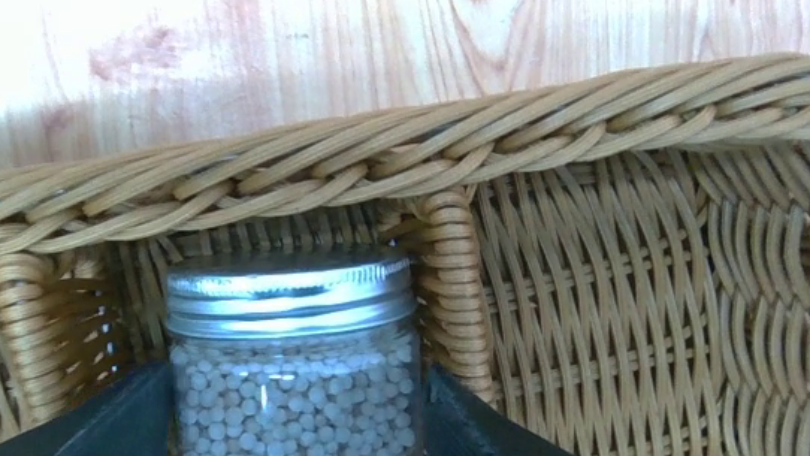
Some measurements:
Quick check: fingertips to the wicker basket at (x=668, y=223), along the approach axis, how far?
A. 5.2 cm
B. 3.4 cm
A. 5.2 cm
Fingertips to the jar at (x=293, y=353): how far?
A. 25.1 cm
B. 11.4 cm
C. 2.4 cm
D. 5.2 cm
C. 2.4 cm
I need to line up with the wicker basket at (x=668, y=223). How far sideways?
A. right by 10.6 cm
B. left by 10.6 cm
A. right by 10.6 cm
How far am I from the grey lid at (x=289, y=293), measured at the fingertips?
3.2 cm
